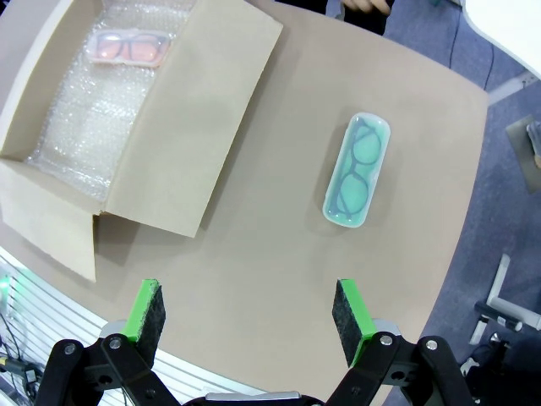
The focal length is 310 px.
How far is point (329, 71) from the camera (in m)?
0.43
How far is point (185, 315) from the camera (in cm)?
43.1
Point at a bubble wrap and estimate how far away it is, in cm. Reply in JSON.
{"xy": [98, 101], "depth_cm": 43.6}
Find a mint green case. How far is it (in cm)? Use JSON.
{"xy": [350, 192], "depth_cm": 40.3}
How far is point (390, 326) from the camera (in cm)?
10.4
